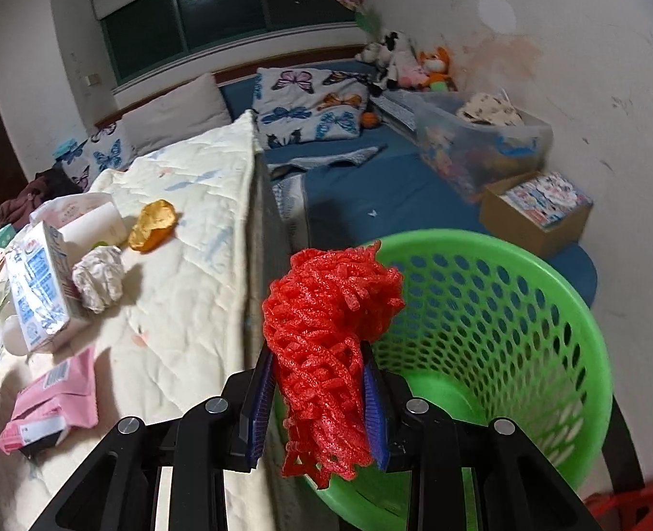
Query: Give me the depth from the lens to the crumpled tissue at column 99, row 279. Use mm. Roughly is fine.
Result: about 194 mm
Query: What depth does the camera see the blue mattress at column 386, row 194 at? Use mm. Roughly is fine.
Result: about 854 mm
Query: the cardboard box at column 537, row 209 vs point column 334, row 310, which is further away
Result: the cardboard box at column 537, row 209
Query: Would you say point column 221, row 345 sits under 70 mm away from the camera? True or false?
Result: false
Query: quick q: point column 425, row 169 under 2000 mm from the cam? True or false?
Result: true
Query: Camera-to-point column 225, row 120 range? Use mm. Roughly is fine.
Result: about 1371 mm
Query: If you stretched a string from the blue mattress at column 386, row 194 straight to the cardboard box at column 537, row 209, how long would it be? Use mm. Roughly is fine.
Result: about 440 mm
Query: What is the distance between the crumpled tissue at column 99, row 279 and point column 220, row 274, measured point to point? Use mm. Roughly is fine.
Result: about 109 mm
